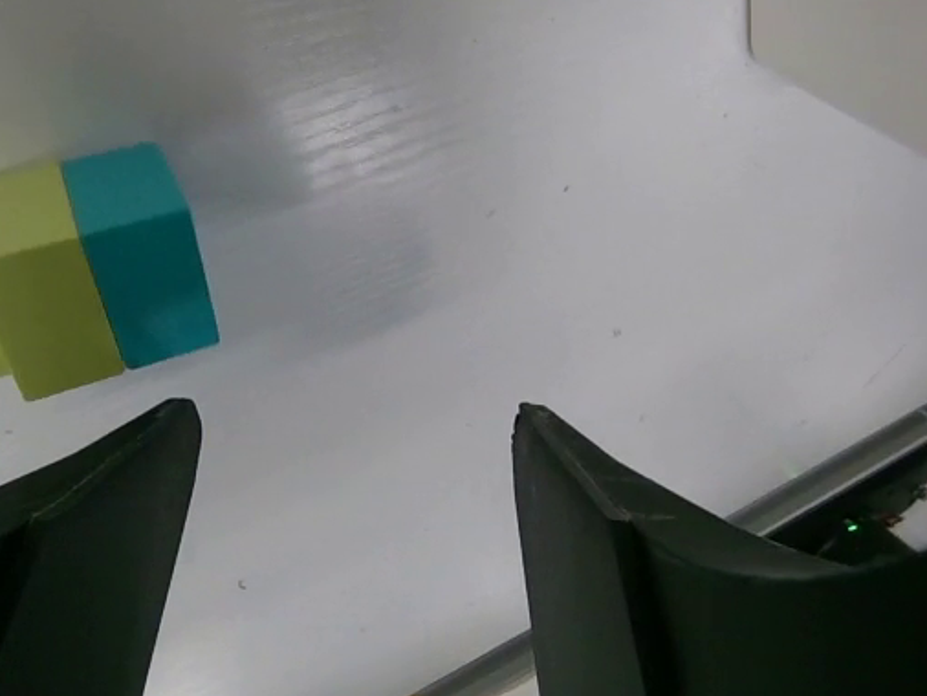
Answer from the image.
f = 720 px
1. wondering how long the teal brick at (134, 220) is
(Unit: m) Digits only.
0.043
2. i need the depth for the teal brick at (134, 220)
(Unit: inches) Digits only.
4.8
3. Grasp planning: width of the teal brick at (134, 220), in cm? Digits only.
1.8
